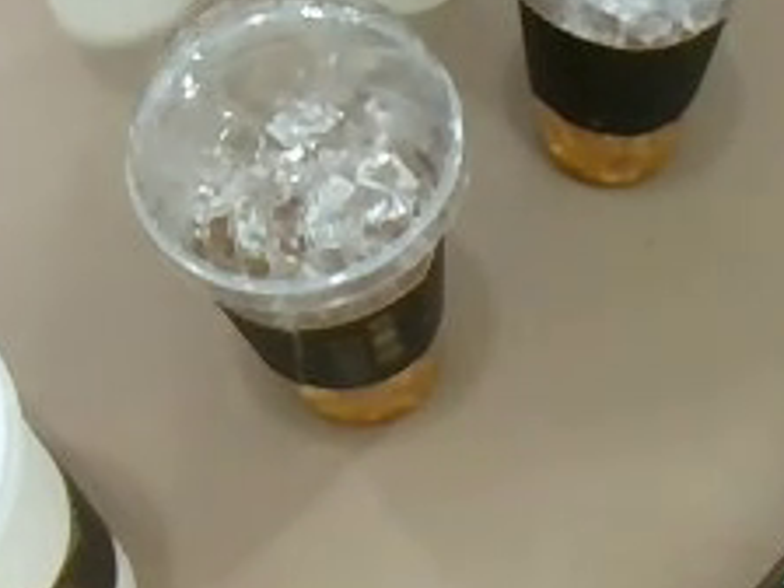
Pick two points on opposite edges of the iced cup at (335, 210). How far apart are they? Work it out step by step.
Actual span ≈ 8.3 cm
Edges: (131, 183), (446, 226)
Apparent span = sqrt((446 - 131)^2 + (226 - 183)^2) = 318 px
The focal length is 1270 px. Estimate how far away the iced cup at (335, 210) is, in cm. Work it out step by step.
Depth = focal length * actual span / apparent span = 1270 * 8.3 / 318 = 33.1 cm
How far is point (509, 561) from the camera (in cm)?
42.6
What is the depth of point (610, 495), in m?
0.438
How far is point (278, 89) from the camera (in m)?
0.310
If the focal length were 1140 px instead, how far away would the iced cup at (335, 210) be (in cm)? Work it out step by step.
Depth = focal length * actual span / apparent span = 1140 * 8.3 / 318 = 29.8 cm
